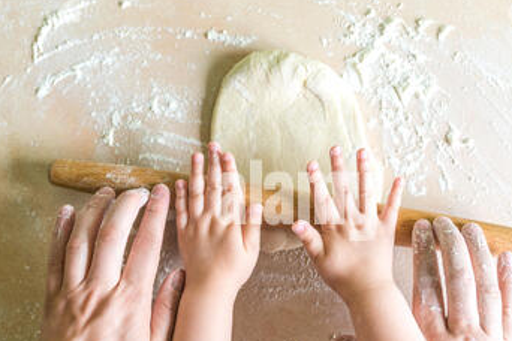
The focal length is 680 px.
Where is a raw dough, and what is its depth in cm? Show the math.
Location: (286, 120)
Edges: (261, 51), (298, 246)
Apparent size = sqrt((298 - 261)**2 + (246 - 51)**2) = 198 px
Actual size ~ 17.0 cm
Depth = focal length * actual size / apparent size = 680 * 17.0 / 198 = 58.4 cm
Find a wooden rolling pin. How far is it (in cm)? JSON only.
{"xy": [148, 178], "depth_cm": 55.1}
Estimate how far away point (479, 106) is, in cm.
62.9
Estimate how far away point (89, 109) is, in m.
0.60
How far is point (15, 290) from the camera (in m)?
0.56
